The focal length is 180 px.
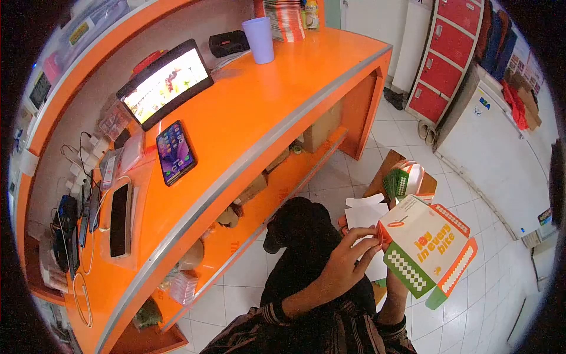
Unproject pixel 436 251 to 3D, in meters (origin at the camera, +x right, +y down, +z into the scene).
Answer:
(0.229, 0.103, 0.192)

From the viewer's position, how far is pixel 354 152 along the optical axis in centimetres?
119.7

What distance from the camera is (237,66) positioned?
49.7 centimetres

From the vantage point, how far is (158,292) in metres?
0.77

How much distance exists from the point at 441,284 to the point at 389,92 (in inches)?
79.94

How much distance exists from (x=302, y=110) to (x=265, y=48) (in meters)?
0.27

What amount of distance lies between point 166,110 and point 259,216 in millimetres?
713

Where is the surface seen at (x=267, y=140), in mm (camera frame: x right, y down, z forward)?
(-33, -76, 310)

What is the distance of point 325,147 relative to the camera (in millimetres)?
1065

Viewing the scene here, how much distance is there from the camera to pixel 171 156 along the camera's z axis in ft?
1.03

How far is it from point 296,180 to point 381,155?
2.410 feet

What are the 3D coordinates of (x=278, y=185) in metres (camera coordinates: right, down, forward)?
(-0.046, 0.005, 1.022)

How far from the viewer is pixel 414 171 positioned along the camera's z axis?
491 mm

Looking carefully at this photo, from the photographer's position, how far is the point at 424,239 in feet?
0.71

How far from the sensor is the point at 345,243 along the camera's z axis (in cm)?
27.3

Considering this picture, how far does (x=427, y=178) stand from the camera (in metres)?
0.65

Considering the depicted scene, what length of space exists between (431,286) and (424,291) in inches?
0.52
